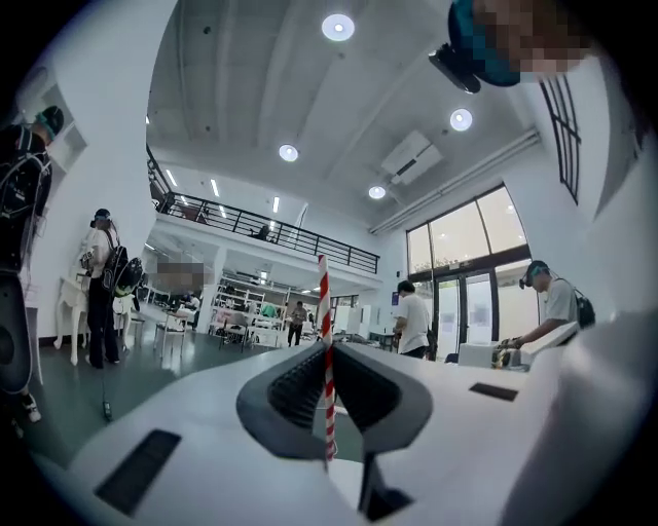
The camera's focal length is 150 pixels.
Q: What's the z-distance of the surface at (432,282) from the camera?
A: about 3.55 m
Q: Note to self: check how much farther the surface at (366,241) is from the camera than the surface at (264,234).
A: about 1.18 m
Q: Camera distance of the surface at (309,307)?
A: about 7.80 m
Q: Estimate the camera's range to the surface at (426,228).
A: about 4.14 m
Q: How far is the surface at (253,255) from the surface at (366,241)?
A: about 3.89 m
Q: Depth reading at the surface at (325,137)?
A: about 3.65 m
Q: How long would a straight line from the surface at (309,307) to the surface at (426,228) be?
A: about 6.26 m
Q: Estimate depth: the surface at (253,255).
A: about 3.74 m
